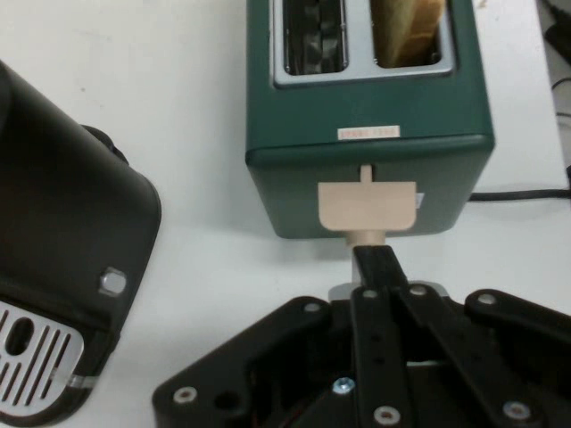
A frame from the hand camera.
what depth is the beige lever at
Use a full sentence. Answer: The beige lever has a depth from the camera of 25.7cm.
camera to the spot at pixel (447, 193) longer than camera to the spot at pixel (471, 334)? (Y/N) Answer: Y.
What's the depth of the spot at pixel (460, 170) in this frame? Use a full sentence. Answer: The image puts the spot at pixel (460, 170) at a depth of 28.5cm.
